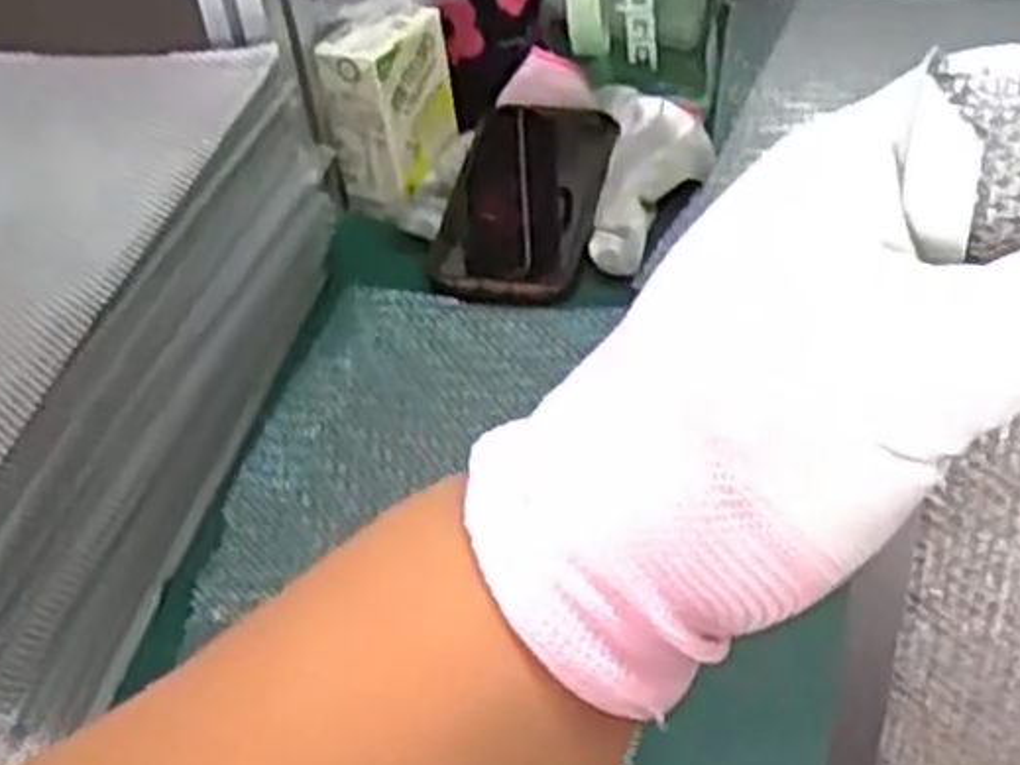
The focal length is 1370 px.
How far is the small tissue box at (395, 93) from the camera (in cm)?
77.4
